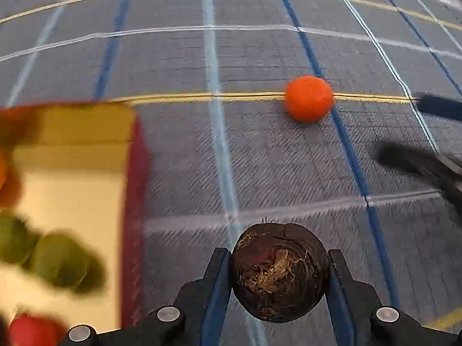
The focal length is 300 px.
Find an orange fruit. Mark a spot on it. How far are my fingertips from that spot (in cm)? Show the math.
Where the fingertips would meet: at (274, 257), depth: about 13.1 cm
Orange fruit: at (307, 98), depth: about 23.2 cm
Forward = object depth - fingertip depth = 23.2 - 13.1 = 10.1 cm
Right of the fingertips: about 2.6 cm
Down from the fingertips: about -9.8 cm
Straight-line distance = sqrt(forward^2 + right^2 + down^2) = sqrt(10.1^2 + 2.6^2 + (-9.8)^2) = 14.3 cm
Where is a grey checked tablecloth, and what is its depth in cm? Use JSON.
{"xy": [225, 52], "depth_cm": 27.9}
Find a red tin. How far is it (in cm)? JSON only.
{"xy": [134, 199], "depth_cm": 16.0}
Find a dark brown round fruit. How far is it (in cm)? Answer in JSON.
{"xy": [278, 278], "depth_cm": 10.0}
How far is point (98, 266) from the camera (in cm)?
16.4
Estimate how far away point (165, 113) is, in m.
0.230
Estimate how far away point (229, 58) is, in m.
0.275
